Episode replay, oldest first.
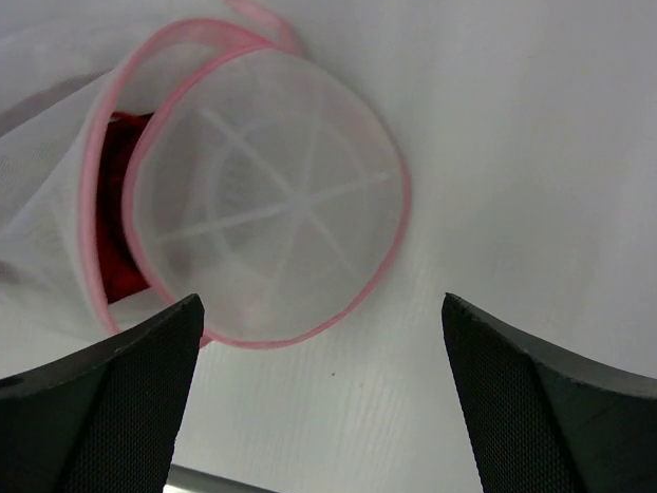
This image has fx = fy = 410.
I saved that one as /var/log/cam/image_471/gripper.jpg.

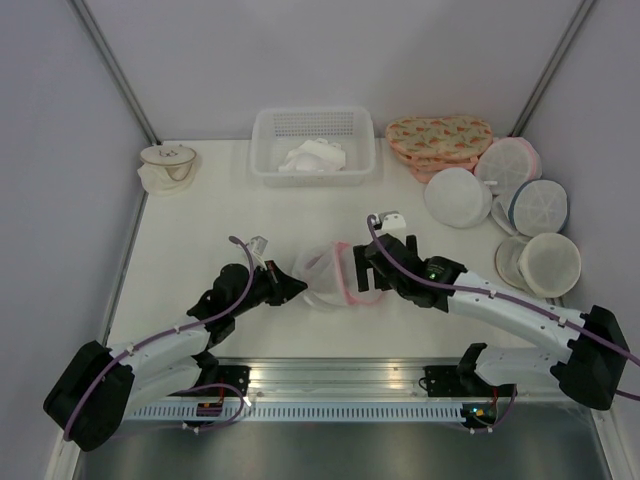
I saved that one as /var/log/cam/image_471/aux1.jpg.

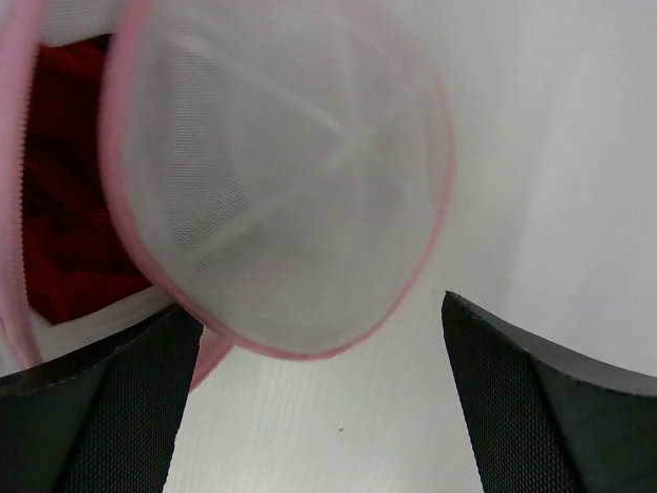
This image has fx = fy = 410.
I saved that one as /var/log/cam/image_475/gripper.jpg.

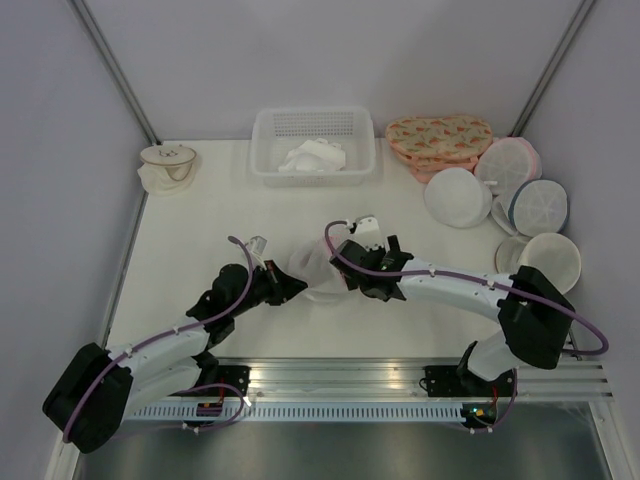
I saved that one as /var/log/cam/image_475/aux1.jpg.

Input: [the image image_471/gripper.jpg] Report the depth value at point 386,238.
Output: Depth: 10.4in.
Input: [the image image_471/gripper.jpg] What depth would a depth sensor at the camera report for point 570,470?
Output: 2.8in or so.
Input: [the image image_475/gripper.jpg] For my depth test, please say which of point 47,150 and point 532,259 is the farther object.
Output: Probably point 532,259.
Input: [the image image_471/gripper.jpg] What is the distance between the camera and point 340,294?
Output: Roughly 10.3in from the viewpoint.
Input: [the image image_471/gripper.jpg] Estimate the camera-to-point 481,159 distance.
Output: Looks like 10.1in.
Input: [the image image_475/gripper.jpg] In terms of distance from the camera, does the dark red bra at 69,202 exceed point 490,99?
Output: No
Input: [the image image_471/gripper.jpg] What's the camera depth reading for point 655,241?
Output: Roughly 10.1in from the viewpoint.
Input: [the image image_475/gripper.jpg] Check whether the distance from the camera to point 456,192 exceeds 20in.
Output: No
